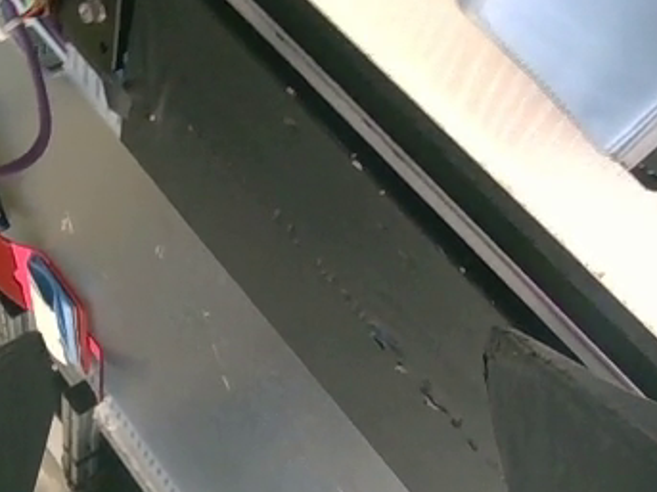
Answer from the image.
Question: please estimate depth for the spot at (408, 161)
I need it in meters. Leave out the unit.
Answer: 0.266

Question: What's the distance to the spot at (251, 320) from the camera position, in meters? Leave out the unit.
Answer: 0.392

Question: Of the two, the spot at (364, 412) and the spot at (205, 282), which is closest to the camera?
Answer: spot at (364, 412)

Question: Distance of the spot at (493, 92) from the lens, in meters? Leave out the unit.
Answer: 0.222

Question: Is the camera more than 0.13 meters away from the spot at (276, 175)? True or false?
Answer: True

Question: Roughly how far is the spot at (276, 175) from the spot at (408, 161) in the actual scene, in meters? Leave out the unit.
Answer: 0.070

